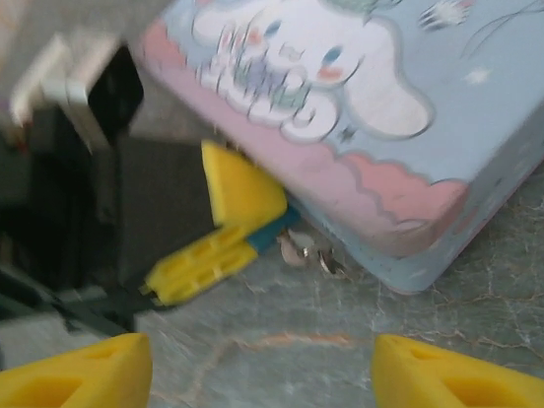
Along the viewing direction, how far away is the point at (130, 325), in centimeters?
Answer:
About 17.1 cm.
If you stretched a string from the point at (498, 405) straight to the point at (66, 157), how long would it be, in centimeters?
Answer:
About 14.1 cm.
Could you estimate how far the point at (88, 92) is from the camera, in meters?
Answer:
About 0.161 m.
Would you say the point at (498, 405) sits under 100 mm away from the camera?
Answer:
Yes.
